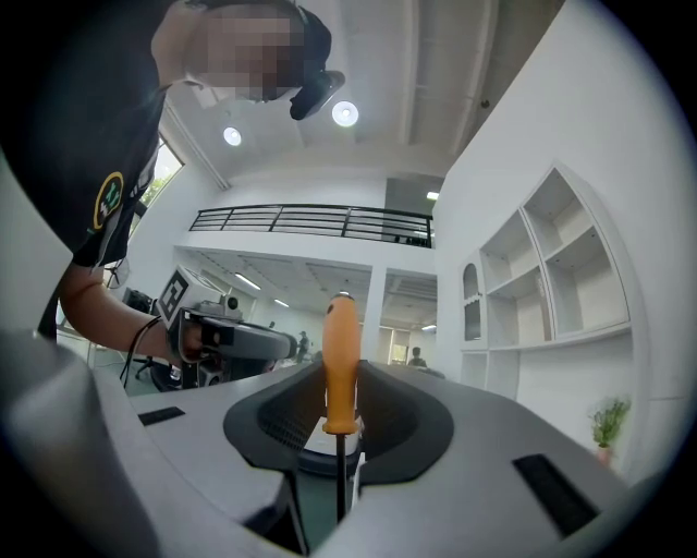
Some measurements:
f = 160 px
(1) At what distance from the camera does the screwdriver at pixel (341, 360) appear? [meters] Roughly is fine.
Solution: 0.1
(2) At what distance from the camera does the surface at (261, 252) appear? [meters] Roughly is fine.
Solution: 2.6
(3) At what distance from the camera does the surface at (386, 242) appear? [meters] Roughly is fine.
Solution: 2.5
(4) At what distance from the camera does the surface at (361, 240) appear? [meters] Roughly is fine.
Solution: 2.5
(5) At what distance from the camera does the surface at (254, 195) appear? [meters] Roughly is fine.
Solution: 3.6
(6) At what distance from the camera does the surface at (339, 130) appear? [meters] Roughly is fine.
Solution: 3.3
